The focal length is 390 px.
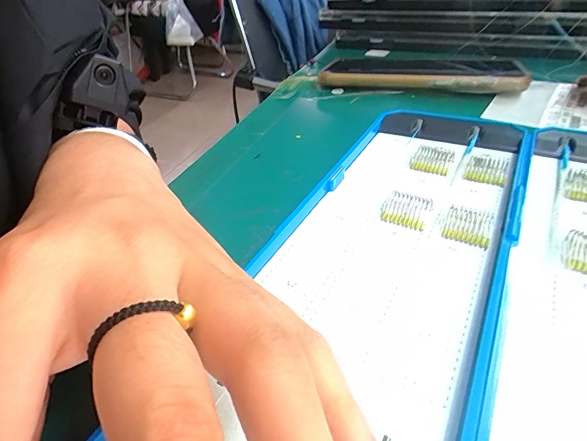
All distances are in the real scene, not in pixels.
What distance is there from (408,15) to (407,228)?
0.39 m

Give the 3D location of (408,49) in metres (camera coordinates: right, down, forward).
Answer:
(0.136, -0.205, 0.488)

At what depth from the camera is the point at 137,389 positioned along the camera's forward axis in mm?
63

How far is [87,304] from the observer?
8.2 cm

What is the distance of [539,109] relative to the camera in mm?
333

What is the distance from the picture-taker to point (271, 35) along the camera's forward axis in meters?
0.78

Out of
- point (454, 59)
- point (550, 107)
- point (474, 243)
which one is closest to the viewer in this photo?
point (474, 243)

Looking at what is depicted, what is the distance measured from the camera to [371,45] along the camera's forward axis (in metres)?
0.49

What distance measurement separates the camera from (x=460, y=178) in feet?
0.74

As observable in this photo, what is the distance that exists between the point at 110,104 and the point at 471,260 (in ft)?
0.66

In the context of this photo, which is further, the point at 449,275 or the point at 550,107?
the point at 550,107

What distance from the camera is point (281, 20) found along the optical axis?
791 mm

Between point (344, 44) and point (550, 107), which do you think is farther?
point (344, 44)

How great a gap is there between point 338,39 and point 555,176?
0.35 meters

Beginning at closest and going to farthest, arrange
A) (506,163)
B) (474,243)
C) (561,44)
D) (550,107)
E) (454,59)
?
(474,243)
(506,163)
(550,107)
(561,44)
(454,59)

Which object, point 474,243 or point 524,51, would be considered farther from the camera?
point 524,51

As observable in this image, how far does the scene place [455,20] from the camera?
462 mm

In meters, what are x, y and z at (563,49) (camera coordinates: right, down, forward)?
(0.284, -0.181, 0.447)

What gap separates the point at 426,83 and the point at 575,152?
13.8 cm

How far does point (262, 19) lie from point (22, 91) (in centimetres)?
66.5

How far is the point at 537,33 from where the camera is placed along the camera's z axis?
1.482ft

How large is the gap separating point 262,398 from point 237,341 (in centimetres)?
1.2

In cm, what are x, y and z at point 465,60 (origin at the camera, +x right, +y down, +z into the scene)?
(20.4, -19.2, 49.4)
